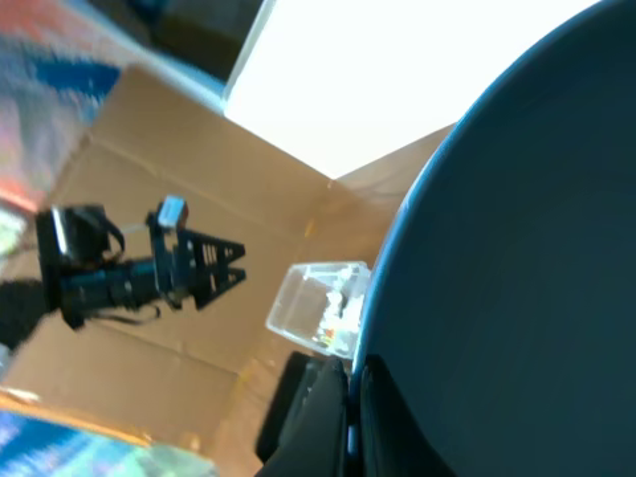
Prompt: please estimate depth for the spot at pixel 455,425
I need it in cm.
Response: 12.1

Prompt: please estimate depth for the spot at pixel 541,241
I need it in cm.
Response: 12.6

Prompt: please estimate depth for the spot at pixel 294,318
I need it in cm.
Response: 84.3

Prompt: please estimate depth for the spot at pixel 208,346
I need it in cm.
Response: 111.8

